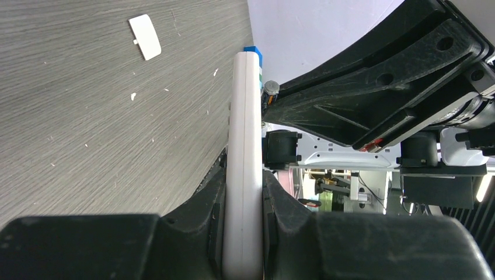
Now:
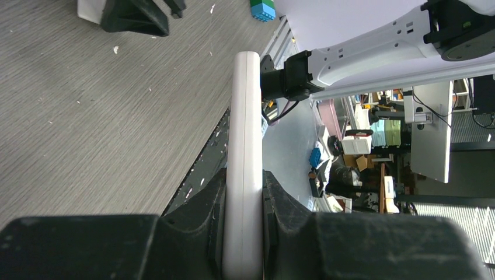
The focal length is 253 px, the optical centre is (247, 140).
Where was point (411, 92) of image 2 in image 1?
[358, 174]
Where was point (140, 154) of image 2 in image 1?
[129, 209]
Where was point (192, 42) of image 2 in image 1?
[195, 100]
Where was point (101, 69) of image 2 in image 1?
[116, 113]
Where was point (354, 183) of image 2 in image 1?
hidden
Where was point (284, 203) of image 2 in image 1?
on the gripper
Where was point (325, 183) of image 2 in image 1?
hidden
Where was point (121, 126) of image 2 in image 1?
[118, 176]
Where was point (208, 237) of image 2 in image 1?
on the gripper
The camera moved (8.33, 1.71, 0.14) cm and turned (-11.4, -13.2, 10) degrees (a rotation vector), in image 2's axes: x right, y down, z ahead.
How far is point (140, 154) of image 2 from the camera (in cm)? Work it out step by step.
Same point in image 1: (129, 209)
Lens distortion: small
Without the rotation = (129, 209) rotated by (11.4, 13.2, -10) degrees = (205, 167)
Disparity in x = 205 - 140 = 65 px
Pixels from centre = 205 - 247 = -42 px
Depth = (focal length * move right - pixels from centre * move ahead) / disparity = (253 * 8.33 - (-42) * 0.14) / 65 = (2107.49 - (-5.88)) / 65 = 2113.37 / 65 = 32.5 cm
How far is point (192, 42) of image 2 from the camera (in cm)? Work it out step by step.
Same point in image 1: (195, 100)
Lens distortion: small
Without the rotation = (195, 100) rotated by (11.4, 13.2, -10) degrees = (242, 53)
Disparity in x = 242 - 192 = 50 px
Pixels from centre = 242 - 247 = -5 px
Depth = (focal length * move right - pixels from centre * move ahead) / disparity = (253 * 8.33 - (-5) * 0.14) / 50 = (2107.49 - (-0.7)) / 50 = 2108.19 / 50 = 42.2 cm
